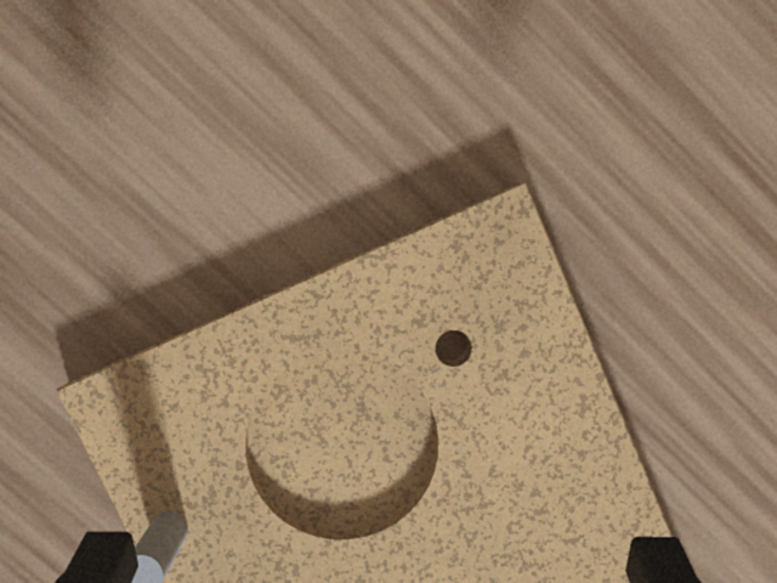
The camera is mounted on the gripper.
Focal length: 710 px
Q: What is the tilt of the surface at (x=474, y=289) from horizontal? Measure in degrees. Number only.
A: 0
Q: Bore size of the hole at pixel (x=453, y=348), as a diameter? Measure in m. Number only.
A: 0.01
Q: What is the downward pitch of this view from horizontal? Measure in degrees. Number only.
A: 84
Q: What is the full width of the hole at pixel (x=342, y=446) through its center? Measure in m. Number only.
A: 0.05
